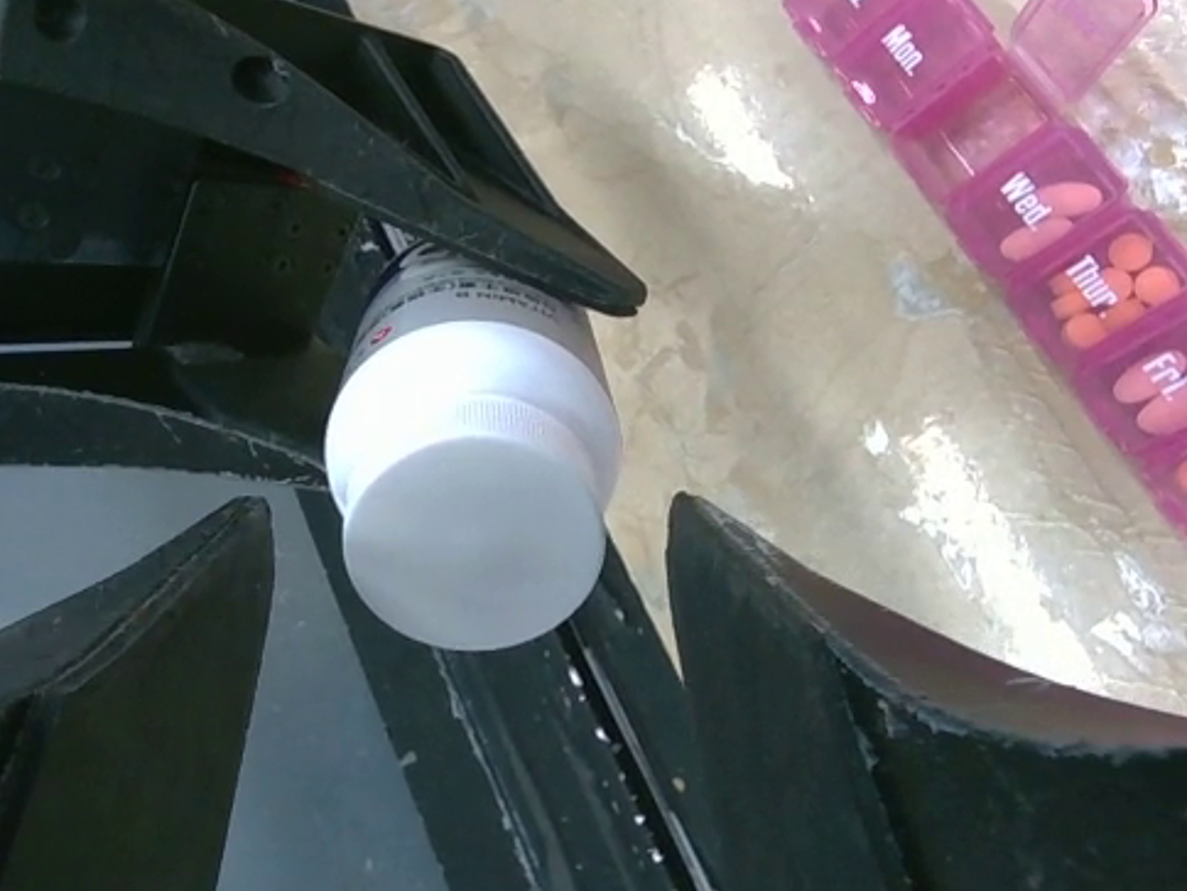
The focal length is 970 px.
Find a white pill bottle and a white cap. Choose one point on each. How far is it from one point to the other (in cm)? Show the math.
White pill bottle: at (474, 423), depth ~ 13.9 cm
White cap: at (474, 543), depth ~ 14.5 cm
Difference in the image plane ~ 1.8 cm
Depth difference = 14.5 - 13.9 = 0.6 cm
Straight-line distance = sqrt(difference in the image plane**2 + depth difference**2) = sqrt(1.8**2 + 0.6**2) = 1.9 cm
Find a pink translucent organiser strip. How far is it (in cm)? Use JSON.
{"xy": [1097, 281], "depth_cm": 25.1}
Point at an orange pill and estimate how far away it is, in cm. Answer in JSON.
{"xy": [1134, 249], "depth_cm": 24.5}
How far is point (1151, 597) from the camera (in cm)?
26.3
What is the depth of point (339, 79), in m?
0.20
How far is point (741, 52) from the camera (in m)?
0.33
